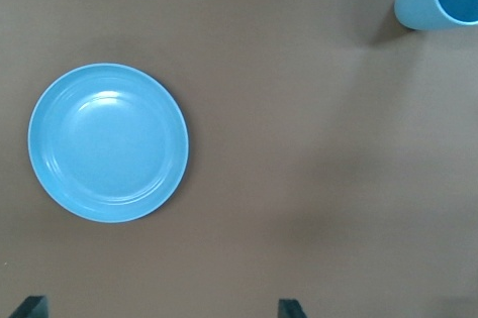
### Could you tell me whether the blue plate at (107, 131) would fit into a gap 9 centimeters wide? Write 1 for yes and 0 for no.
0

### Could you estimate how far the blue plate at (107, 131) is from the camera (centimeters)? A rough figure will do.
About 50 centimeters from the camera.

